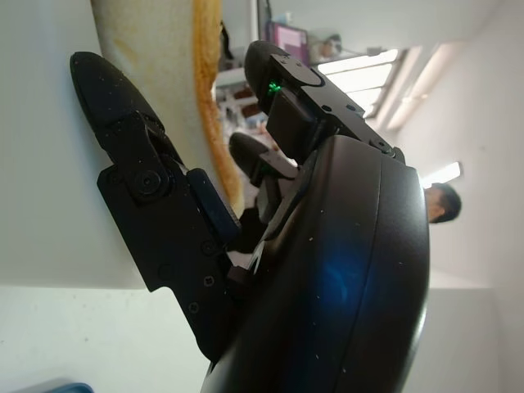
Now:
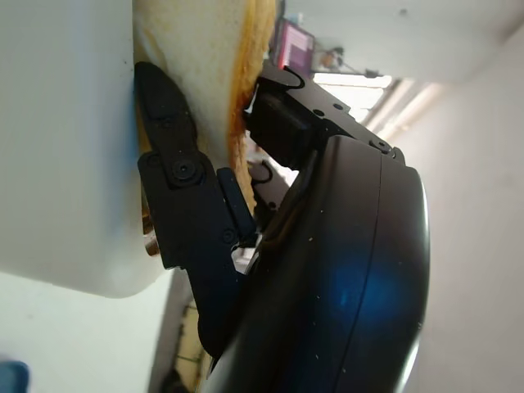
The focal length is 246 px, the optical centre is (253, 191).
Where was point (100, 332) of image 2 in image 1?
[154, 349]
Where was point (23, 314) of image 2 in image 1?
[79, 338]
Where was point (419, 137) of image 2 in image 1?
[442, 103]
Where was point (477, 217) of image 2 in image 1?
out of view
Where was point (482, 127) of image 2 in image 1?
[507, 76]
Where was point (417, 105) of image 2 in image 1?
[432, 70]
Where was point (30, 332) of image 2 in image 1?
[88, 354]
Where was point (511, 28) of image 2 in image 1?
out of view
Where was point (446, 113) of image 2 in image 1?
[465, 70]
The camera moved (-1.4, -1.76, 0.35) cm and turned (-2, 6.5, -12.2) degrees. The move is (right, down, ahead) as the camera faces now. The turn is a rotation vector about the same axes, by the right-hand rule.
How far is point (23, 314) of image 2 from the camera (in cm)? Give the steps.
Same point in image 1: (79, 338)
Lens distortion: too large to triangulate
Estimated depth ≈ 21.2 cm
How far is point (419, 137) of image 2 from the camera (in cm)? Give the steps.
Same point in image 1: (442, 103)
Lens distortion: small
Corrected for the turn = (442, 103) rotated by (2, -6.5, 12.2) degrees = (416, 137)
Parallax in x = 416 - 419 = -3 px, too small to triangulate
Estimated depth ≈ 345.4 cm
